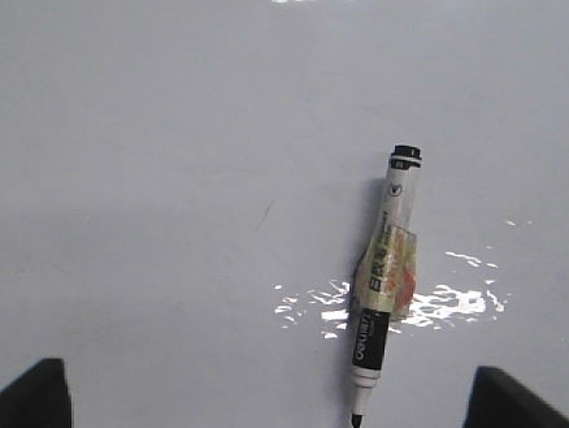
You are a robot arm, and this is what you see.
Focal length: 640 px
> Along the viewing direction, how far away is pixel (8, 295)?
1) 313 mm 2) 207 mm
1)
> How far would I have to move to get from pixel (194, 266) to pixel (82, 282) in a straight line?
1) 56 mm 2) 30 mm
1)
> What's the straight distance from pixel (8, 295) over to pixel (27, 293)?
9 mm
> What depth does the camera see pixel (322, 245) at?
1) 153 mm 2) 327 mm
2)
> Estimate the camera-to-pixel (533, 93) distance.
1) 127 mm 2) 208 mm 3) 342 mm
3)
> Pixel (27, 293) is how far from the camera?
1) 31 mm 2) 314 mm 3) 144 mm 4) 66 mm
2)
